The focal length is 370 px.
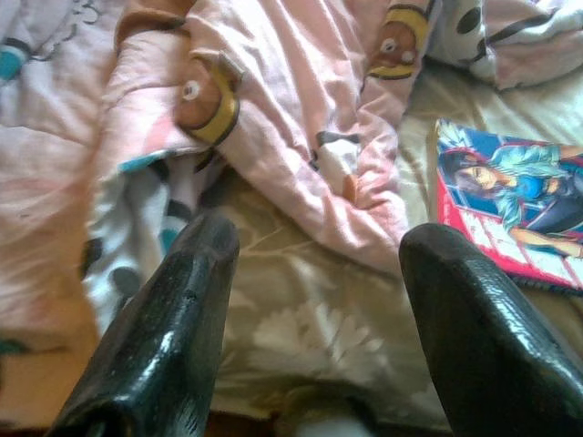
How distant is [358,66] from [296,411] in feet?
1.004

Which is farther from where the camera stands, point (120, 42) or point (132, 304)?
point (120, 42)

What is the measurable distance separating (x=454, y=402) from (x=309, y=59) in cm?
28.3

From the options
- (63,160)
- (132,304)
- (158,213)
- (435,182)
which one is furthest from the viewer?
(435,182)

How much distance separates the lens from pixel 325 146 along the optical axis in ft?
0.943

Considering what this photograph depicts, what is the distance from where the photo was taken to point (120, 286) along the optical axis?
0.643ft

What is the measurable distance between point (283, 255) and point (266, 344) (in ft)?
0.221

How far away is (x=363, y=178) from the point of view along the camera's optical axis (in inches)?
11.31

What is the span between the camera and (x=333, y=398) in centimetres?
30.7

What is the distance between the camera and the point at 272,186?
10.03 inches

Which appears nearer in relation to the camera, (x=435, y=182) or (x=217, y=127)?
(x=217, y=127)

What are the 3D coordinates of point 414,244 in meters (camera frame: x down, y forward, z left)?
(0.006, 0.094, -0.031)

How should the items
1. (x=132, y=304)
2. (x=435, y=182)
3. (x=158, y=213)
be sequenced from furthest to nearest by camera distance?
(x=435, y=182)
(x=158, y=213)
(x=132, y=304)

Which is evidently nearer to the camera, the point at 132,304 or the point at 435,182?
the point at 132,304

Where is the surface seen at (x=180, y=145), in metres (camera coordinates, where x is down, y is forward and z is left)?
(-0.045, 0.223, 0.068)

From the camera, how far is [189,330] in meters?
0.059

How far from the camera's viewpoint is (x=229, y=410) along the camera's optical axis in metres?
0.390

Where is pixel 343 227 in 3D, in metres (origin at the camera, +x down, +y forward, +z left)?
(0.006, 0.265, -0.037)

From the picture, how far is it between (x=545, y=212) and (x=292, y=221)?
214mm

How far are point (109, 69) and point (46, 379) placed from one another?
24.6cm

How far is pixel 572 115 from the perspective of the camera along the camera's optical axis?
38.9 cm

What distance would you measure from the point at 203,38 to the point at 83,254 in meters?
0.154

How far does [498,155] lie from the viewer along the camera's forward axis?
0.334m
